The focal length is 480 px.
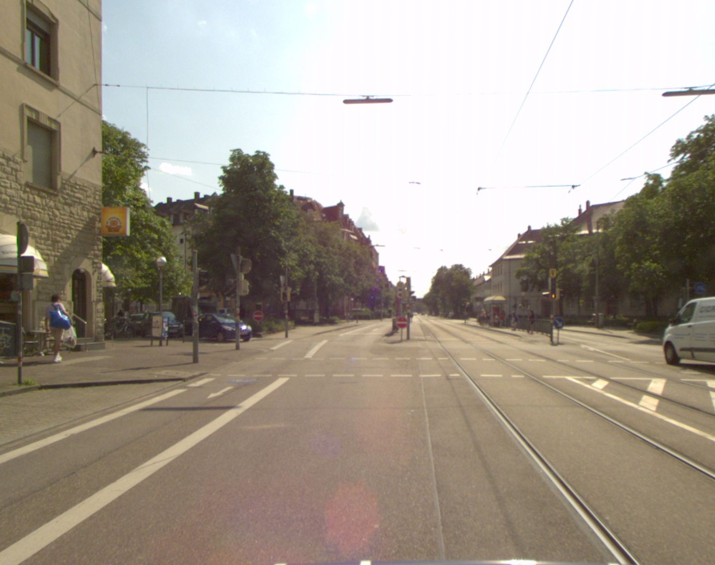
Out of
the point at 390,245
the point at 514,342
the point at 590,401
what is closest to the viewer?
the point at 590,401

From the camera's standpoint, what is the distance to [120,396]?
32.2 feet

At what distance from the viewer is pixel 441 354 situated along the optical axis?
719 inches

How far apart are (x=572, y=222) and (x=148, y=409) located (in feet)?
234

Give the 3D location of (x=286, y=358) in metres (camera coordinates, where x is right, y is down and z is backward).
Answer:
(-2.53, 2.76, -17.34)

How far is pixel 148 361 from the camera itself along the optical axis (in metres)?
14.8

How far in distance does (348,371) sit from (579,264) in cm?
5219

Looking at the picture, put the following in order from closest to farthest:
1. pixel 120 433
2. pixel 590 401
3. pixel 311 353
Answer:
pixel 120 433 < pixel 590 401 < pixel 311 353

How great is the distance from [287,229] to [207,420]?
30.3 m

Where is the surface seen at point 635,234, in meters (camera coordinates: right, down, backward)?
(18.12, -3.07, -31.41)

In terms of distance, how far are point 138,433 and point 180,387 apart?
4.21m

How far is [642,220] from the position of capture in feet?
102

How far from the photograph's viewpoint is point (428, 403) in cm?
879

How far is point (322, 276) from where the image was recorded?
179 ft

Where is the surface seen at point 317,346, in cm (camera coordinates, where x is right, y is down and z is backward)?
(-181, 299, -2202)

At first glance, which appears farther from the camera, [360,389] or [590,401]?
[360,389]

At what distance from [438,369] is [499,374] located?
1.91 meters

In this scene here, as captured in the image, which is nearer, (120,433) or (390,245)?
(120,433)

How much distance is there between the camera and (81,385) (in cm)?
1044

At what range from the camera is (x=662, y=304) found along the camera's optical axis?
64054mm

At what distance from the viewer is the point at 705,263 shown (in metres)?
31.8

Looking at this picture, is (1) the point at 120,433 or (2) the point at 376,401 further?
(2) the point at 376,401

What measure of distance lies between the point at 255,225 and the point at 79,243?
17.6m
